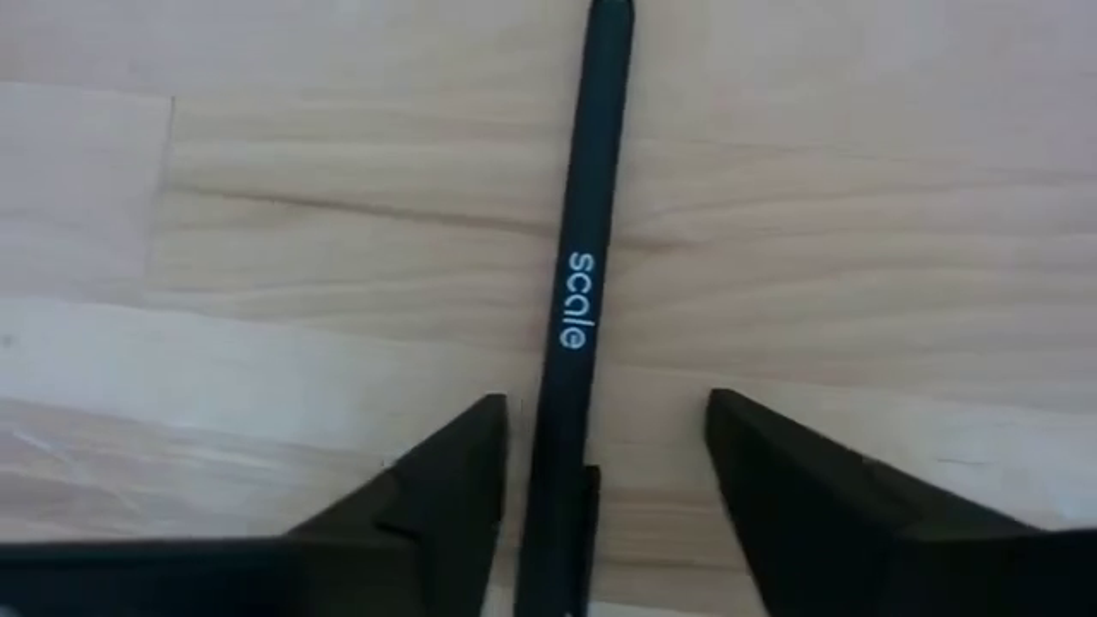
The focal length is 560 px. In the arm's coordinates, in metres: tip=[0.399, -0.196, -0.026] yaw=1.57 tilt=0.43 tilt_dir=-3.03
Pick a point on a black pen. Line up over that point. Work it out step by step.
Black pen: pixel (575, 309)
Spot straight below the gripper: (604, 411)
Error right in the picture ≈ -0.005 m
Error up in the picture ≈ 0.018 m
Picture right, in the arm's axes = (cos(yaw), sin(yaw)) = (cos(1.57), sin(1.57)) = (0.001, 1.000)
Picture up, in the arm's axes = (-sin(yaw), cos(yaw)) = (-1.000, 0.001)
Move = error right * picture right + error up * picture up = -0.005 * (0.001, 1.000) + 0.018 * (-1.000, 0.001) = (-0.018, -0.005) m
Goal = tip + move = (0.399, -0.196) + (-0.018, -0.005) = (0.381, -0.201) m
Distance to move = sqrt((-0.018)^2 + (-0.005)^2) = 0.019 m
Lined up already (within 0.02 m)? 0.019 < 0.02, so yes
